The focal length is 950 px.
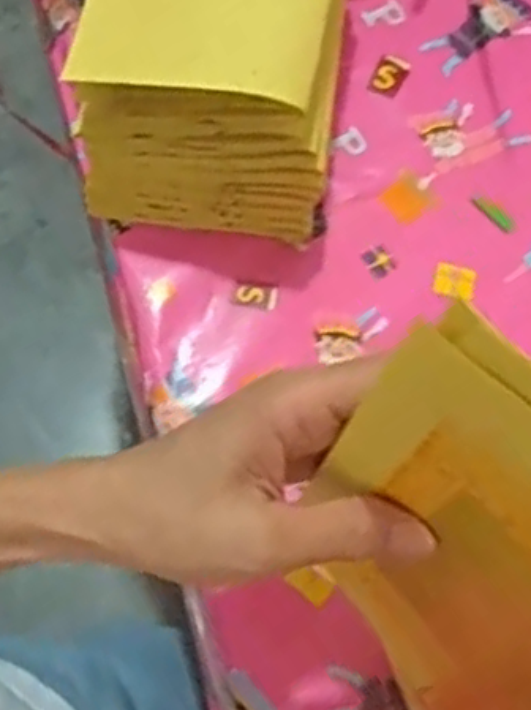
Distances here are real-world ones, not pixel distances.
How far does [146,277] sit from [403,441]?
238 mm

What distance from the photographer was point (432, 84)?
53.6cm

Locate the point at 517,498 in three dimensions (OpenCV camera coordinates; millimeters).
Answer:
(67, 38, 260)

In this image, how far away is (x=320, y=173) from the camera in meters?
0.442

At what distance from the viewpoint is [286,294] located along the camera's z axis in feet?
1.598

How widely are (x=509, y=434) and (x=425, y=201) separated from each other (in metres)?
0.289

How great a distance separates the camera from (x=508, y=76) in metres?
0.542

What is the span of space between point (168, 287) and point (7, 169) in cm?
90.3

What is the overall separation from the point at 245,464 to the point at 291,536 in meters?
0.027

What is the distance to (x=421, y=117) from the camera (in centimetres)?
52.6

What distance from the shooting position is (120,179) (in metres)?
0.472

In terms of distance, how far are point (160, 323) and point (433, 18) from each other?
0.246 meters

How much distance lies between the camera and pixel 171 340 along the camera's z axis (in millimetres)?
481

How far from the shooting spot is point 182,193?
18.70 inches

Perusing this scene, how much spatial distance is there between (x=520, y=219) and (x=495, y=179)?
26 mm

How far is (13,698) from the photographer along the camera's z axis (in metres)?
0.564

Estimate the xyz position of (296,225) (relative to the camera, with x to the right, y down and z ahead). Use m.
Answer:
(0.016, -0.067, 0.488)

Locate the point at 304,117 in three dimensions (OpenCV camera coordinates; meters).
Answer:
(0.017, -0.104, 0.411)
